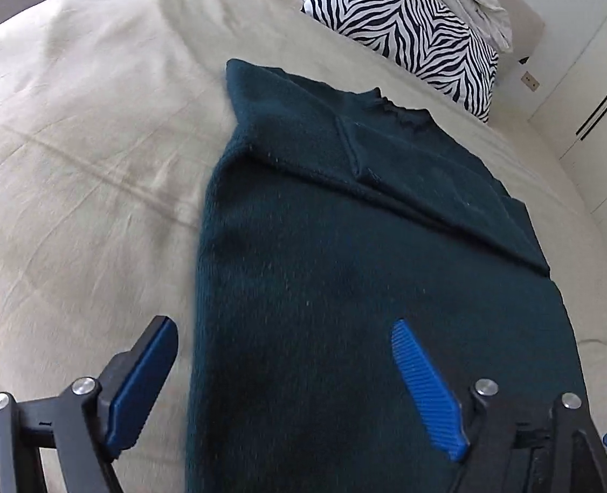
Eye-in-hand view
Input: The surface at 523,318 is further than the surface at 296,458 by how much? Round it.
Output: Looks like 17 cm.
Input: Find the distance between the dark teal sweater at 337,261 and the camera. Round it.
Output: The depth is 23 cm.
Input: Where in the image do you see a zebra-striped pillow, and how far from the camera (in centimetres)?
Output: 401,23, 69 cm
